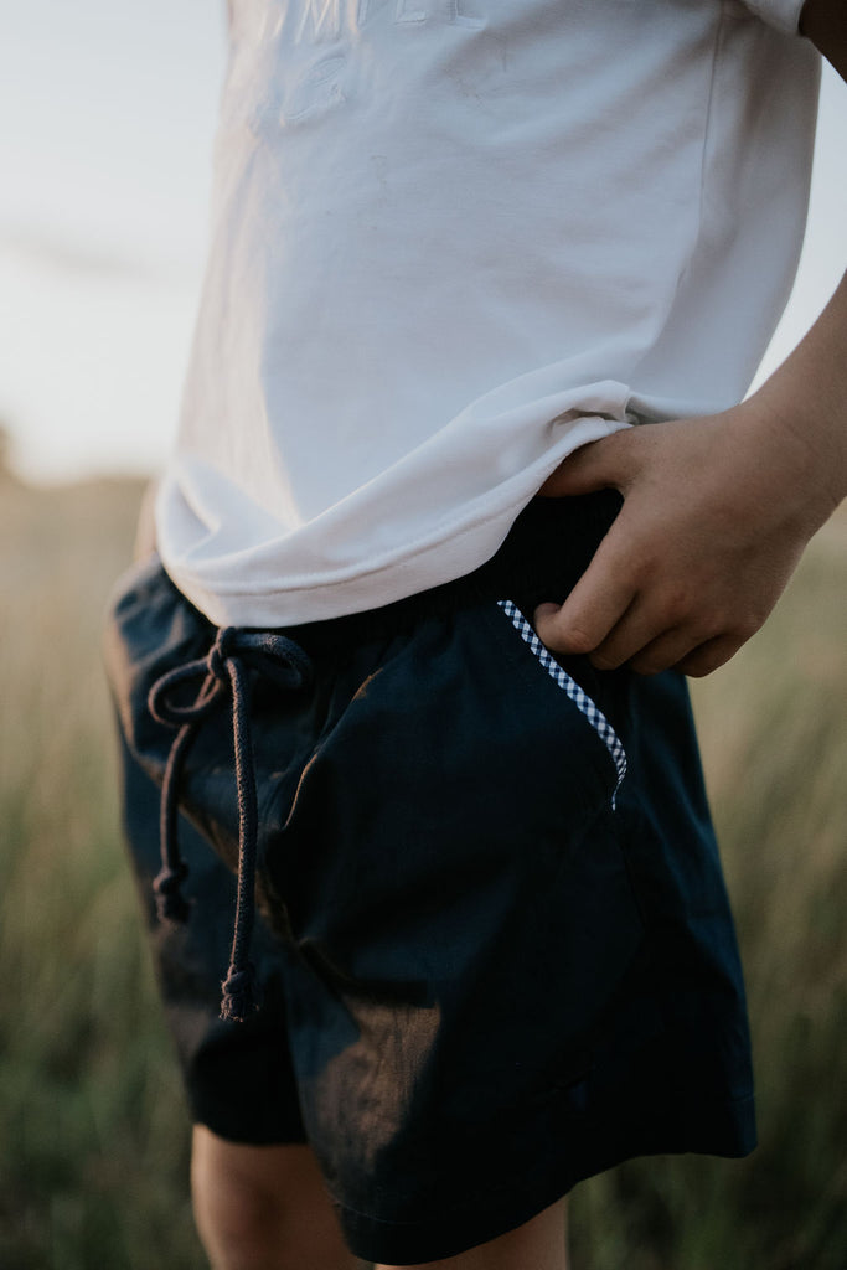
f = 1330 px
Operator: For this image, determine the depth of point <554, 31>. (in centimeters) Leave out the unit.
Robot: 47.4
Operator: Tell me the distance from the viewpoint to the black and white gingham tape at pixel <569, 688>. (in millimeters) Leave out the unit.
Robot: 467
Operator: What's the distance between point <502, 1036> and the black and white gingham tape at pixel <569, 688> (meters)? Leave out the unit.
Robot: 0.124
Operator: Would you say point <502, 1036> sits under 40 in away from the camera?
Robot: Yes.
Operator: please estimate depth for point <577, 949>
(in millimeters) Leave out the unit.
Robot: 468
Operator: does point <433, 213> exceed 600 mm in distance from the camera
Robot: No.
